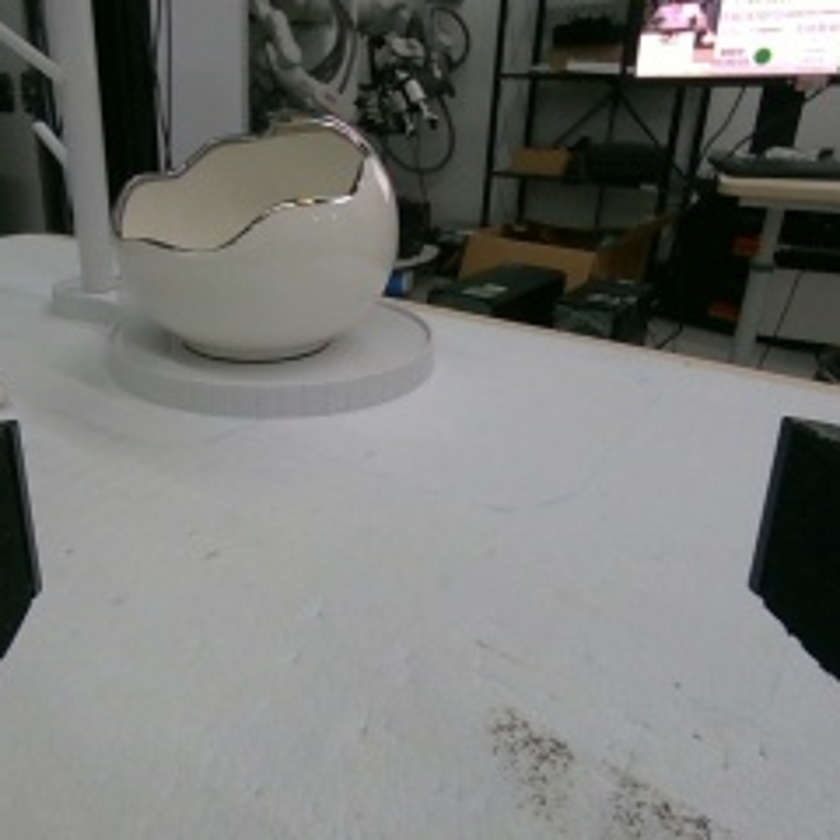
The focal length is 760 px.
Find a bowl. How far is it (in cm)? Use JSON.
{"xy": [257, 232], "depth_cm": 29.9}
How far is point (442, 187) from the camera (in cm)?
319.8
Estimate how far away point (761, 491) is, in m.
0.267
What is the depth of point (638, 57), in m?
1.502
